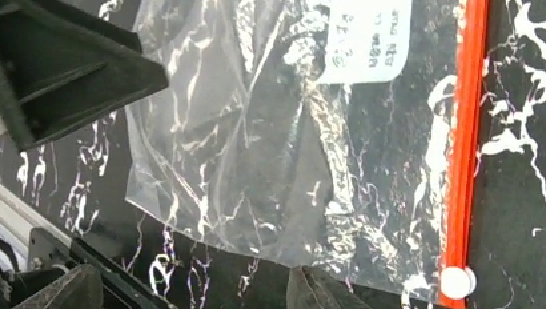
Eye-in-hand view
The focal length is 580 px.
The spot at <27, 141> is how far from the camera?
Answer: Roughly 269 millimetres
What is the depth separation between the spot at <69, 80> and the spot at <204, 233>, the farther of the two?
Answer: Roughly 145 millimetres
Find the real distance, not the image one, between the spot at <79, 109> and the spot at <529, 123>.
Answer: Roughly 214 millimetres
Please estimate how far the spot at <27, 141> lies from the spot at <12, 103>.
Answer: Roughly 20 millimetres
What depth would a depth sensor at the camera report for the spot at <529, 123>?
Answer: Roughly 273 millimetres
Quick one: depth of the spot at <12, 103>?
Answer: Roughly 259 millimetres
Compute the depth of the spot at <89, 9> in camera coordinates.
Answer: Roughly 514 millimetres
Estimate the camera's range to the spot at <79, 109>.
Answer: Roughly 287 millimetres
